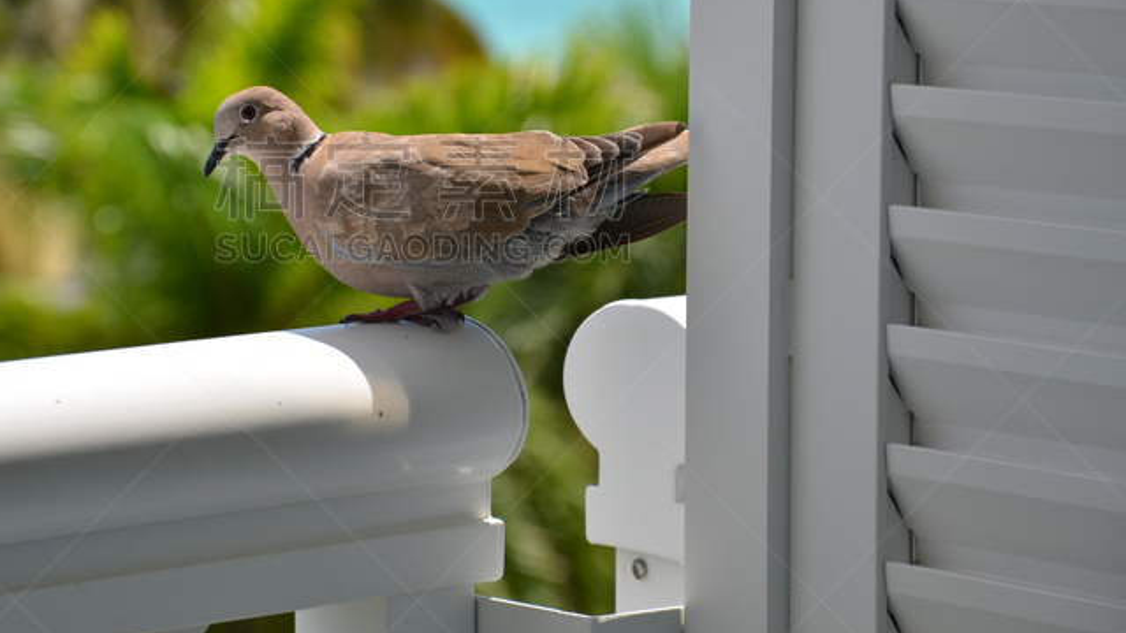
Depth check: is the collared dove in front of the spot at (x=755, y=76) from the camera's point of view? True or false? false
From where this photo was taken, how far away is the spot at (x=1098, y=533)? 681mm
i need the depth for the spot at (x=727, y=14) 758mm
